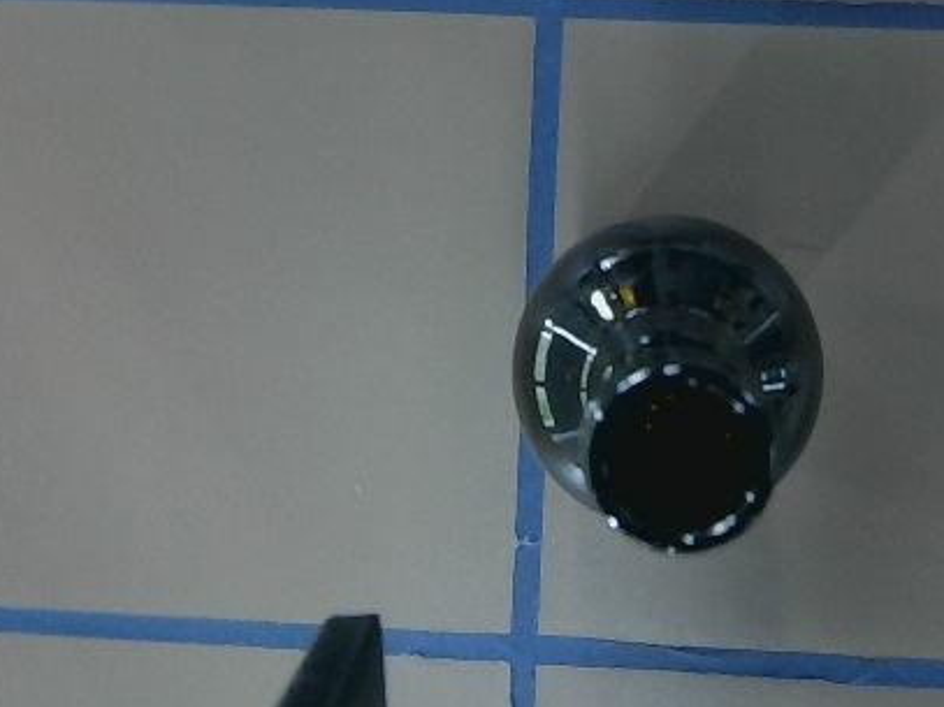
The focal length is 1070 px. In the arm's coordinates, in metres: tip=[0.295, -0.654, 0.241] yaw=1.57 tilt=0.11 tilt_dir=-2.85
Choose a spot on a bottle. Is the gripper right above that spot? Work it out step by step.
Bottle: pixel (669, 409)
Spot straight below the gripper: (675, 404)
Error right in the image ≈ -0.005 m
Error up in the image ≈ 0.036 m
Image right, in the arm's axes = (cos(yaw), sin(yaw)) = (cos(1.57), sin(1.57)) = (0.001, 1.000)
Image up, in the arm's axes = (-sin(yaw), cos(yaw)) = (-1.000, 0.001)
Move = error right × image right + error up × image up = -0.005 × (0.001, 1.000) + 0.036 × (-1.000, 0.001) = (-0.036, -0.005) m
Goal = tip + move = (0.295, -0.654) + (-0.036, -0.005) = (0.259, -0.659) m
Distance to move = √((-0.036)² + (-0.005)²) = 0.036 m
Lined up (within 0.02 m)? 0.036 ≥ 0.02, so no
